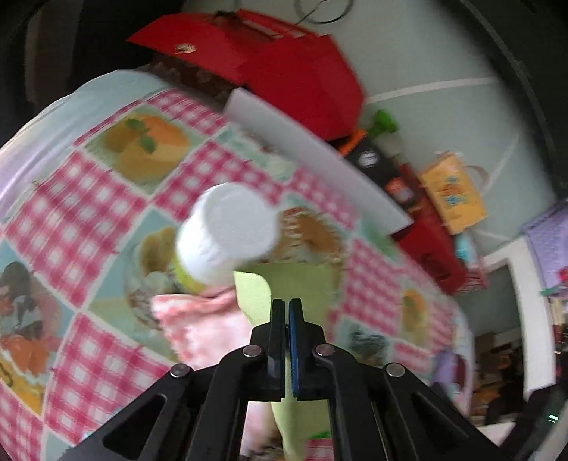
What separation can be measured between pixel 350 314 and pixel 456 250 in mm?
504

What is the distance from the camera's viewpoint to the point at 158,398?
0.047 metres

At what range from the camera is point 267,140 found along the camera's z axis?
36.8 centimetres

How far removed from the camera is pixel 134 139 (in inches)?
8.34

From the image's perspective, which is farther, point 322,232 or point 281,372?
point 322,232

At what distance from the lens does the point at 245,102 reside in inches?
13.15

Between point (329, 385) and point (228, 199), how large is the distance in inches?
4.12

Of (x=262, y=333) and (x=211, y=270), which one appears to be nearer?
(x=262, y=333)

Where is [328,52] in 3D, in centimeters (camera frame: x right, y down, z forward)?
(9.8, -39.6, 38.7)

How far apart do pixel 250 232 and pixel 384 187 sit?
339mm

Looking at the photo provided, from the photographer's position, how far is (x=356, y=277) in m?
0.298

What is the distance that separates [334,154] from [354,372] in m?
0.351

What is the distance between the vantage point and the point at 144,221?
7.35 inches

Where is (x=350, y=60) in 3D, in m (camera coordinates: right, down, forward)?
(0.171, -0.448, 0.457)

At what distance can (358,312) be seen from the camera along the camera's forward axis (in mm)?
272

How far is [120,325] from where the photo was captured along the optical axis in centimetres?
13.8

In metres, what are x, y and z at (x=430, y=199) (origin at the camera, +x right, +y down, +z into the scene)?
(0.419, -0.096, 0.560)

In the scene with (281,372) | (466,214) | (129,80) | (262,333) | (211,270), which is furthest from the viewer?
(466,214)

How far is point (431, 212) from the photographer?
512mm

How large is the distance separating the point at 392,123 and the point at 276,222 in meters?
0.547

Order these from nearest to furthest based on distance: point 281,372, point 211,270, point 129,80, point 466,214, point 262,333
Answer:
point 281,372 → point 262,333 → point 211,270 → point 129,80 → point 466,214

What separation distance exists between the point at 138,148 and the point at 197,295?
18.2cm

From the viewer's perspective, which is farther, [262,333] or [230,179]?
[230,179]
